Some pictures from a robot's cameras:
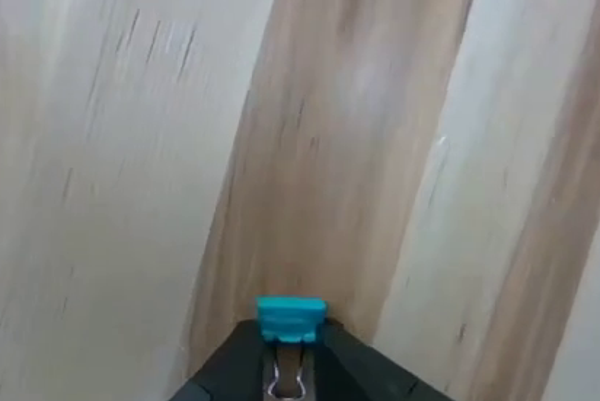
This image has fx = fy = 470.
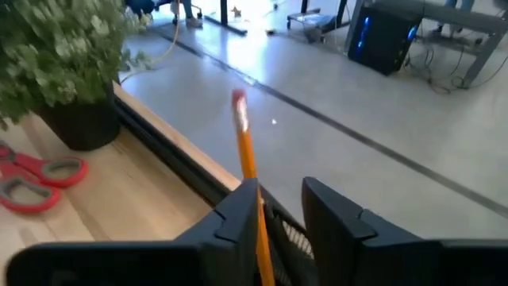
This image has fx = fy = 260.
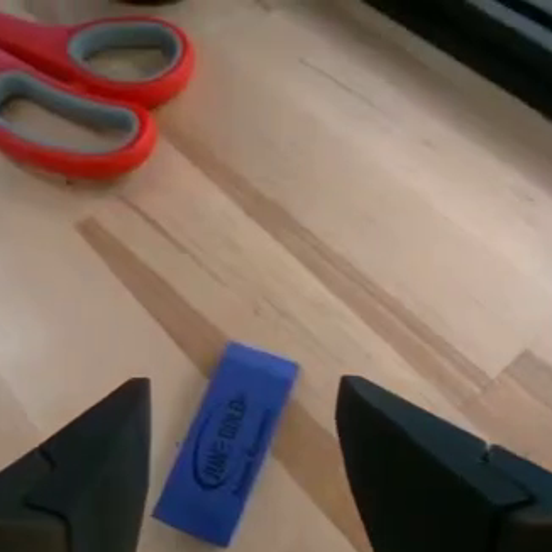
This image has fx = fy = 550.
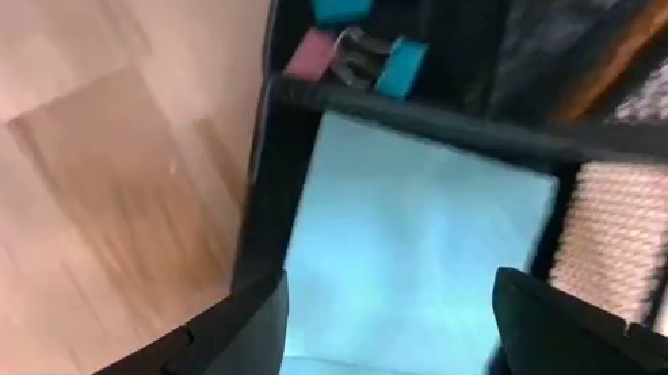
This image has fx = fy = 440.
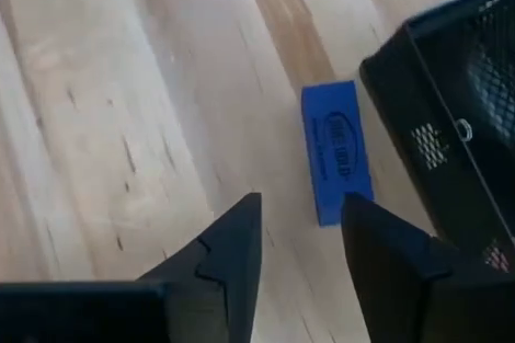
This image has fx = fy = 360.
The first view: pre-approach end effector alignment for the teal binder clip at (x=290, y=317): left: 2 mm and up: 9 mm
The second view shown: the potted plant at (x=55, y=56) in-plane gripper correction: left: 168 mm and up: 49 mm
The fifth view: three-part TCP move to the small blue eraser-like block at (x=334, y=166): right: 11 mm, up: 6 mm and forward: 16 mm
